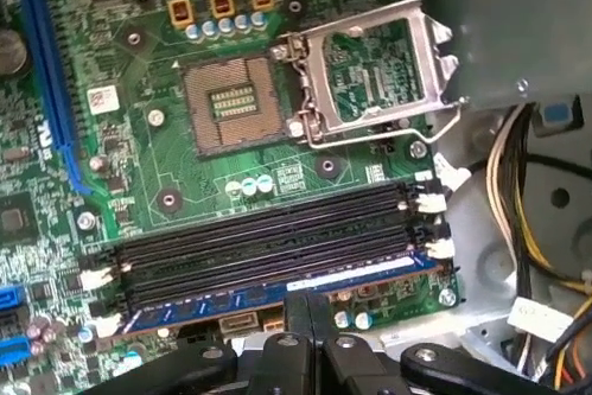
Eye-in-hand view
Because of the green motherboard near 144,171, which side of the frame is the risky lane, left or right?
Answer: left
If you scatter-plot the objects' pixel coordinates on matplotlib's default y-up axes without inverting them, which of the ram near 215,306 or the processor socket near 239,104 is plotted lower?
Answer: the processor socket
